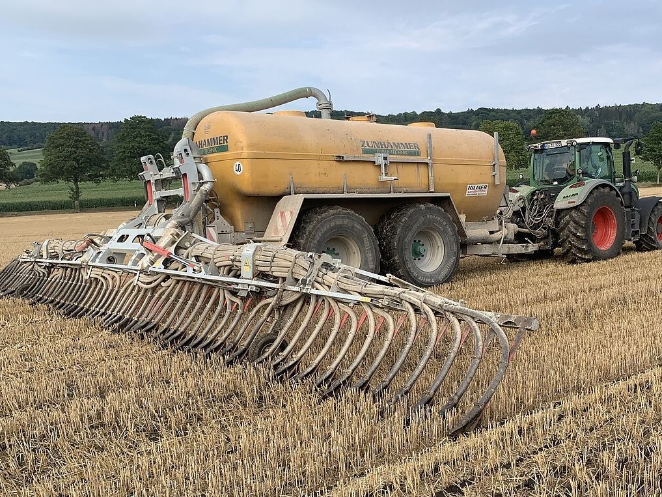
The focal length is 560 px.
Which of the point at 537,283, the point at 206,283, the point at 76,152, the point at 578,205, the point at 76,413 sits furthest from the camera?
the point at 76,152

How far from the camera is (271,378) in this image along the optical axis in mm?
3654

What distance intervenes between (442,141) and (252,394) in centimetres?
513

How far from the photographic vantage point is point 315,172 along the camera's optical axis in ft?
21.1

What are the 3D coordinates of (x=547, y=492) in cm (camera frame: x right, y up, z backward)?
(84, -95, -219)

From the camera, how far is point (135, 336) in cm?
483

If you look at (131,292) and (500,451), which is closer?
(500,451)

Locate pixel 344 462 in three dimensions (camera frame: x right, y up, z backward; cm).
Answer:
(6, -96, -255)

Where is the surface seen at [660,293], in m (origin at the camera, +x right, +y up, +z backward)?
(3.46, -0.47, -5.88)

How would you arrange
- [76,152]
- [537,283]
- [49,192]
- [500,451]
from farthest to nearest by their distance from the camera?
[49,192] → [76,152] → [537,283] → [500,451]

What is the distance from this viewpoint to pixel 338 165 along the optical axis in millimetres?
6613

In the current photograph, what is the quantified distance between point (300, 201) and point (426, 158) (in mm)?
2118

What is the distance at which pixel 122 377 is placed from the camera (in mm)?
3842

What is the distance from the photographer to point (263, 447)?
268cm

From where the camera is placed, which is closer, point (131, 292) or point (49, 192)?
point (131, 292)

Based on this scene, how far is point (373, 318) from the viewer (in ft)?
11.8

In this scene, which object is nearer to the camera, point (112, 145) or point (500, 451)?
point (500, 451)

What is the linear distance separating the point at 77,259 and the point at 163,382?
3387mm

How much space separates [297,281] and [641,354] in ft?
7.99

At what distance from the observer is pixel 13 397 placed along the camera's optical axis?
3587mm

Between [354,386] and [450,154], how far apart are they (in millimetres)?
4989

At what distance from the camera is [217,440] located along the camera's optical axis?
111 inches

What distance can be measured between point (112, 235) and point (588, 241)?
6612 millimetres
